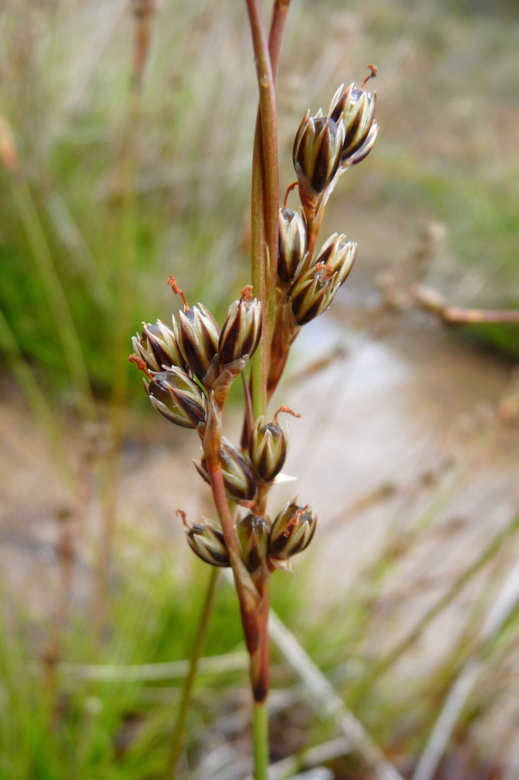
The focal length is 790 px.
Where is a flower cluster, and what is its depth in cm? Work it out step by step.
Position in the image: (227, 350)
Edge pixels: (200, 557), (372, 69)
Size in the image = √((372 − 200)² + (557 − 69)²) = 517 px
Real size ≈ 2.9 cm
Distance = focal length × real size / size in the image = 790 × 2.9 / 517 = 4.4 cm
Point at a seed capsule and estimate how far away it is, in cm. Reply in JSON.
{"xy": [317, 153], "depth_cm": 4.3}
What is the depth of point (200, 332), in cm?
4.2
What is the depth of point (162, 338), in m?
0.043
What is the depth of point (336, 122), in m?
0.044
